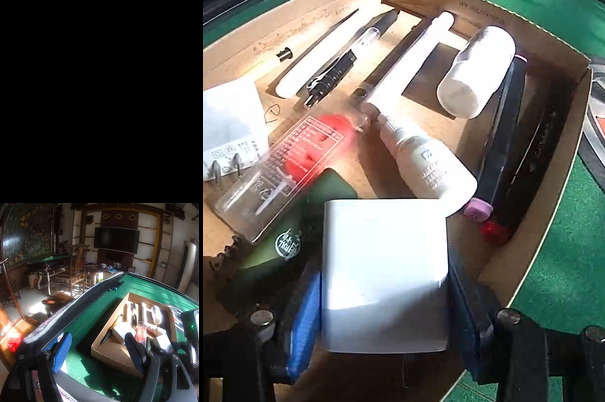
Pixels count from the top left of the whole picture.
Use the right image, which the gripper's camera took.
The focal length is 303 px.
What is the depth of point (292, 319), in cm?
7.8
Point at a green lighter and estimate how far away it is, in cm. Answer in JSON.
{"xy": [299, 237], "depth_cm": 12.2}
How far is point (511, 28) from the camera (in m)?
0.21
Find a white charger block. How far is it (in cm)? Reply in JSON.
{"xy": [385, 276], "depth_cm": 10.1}
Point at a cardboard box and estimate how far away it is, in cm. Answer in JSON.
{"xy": [533, 225], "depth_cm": 12.1}
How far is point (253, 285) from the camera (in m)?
0.11
